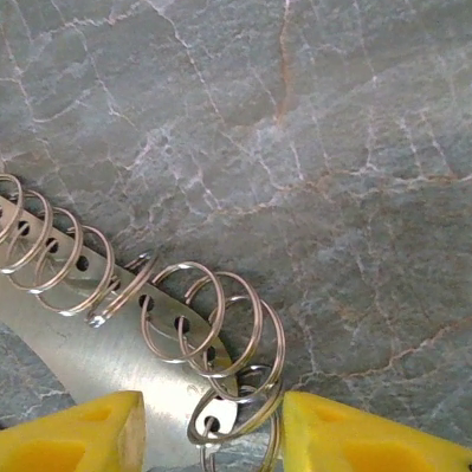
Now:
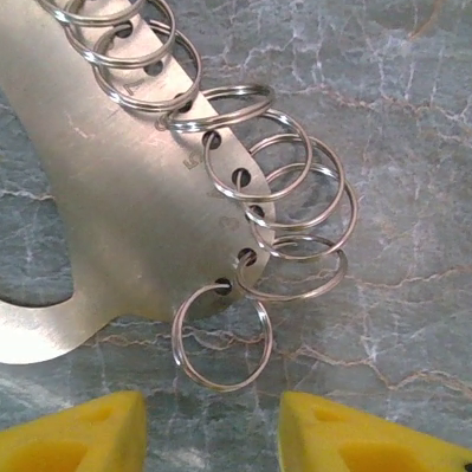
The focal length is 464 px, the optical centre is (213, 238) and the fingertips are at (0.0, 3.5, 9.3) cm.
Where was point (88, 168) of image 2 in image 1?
[77, 361]
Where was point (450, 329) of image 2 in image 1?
out of view
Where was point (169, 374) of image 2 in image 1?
out of view
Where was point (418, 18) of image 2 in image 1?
[275, 99]
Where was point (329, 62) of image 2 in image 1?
[215, 184]
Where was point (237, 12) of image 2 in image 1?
[126, 184]
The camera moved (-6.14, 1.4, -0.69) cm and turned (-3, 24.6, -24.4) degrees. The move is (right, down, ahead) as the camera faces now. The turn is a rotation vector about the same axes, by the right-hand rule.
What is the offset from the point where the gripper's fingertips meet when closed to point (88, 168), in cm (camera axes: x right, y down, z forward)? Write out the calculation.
In image 1: (77, 361)
Lens distortion: small
Corrected for the turn = (77, 361) rotated by (3, -24.6, 24.4) degrees = (-230, 232)
Disparity in x = -230 − 88 = -318 px
Pixels from centre = -230 − 213 = -443 px
Depth = (focal length × move right − pixels from centre × move ahead) / disparity = (464 × (-6.14) − (-443) × (-0.69)) / (-318) = (-2848.96 − 305.67) / (-318) = -3154.63 / (-318) = 9.9 cm
Right of the camera = (x − centre x) × depth / focal length = (88 − 213) × 9.9 / 464 = -2.7 cm
Down from the camera = (y − centre y) × depth / focal length = (168 − 238) × 9.9 / 464 = -1.5 cm
Offset = (right, down, depth) − fingertips = (-2.7, -1.5, 9.9) − (0.0, 3.5, 9.3) = (-2.7, -5.0, 0.6) cm
Between the fingers? no
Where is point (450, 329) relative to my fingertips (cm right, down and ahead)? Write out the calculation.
In image 1: out of view, so can't triangulate
Estimated depth ≈ 10.8 cm
Right of the camera = (x − centre x) × depth / focal length = (450 − 213) × 10.8 / 464 = 5.5 cm
Down from the camera = (y − centre y) × depth / focal length = (329 − 238) × 10.8 / 464 = 2.1 cm
Offset = (right, down, depth) − fingertips = (5.5, 2.1, 10.8) − (0.0, 3.5, 9.3) = (5.5, -1.4, 1.5) cm
Between the fingers? no
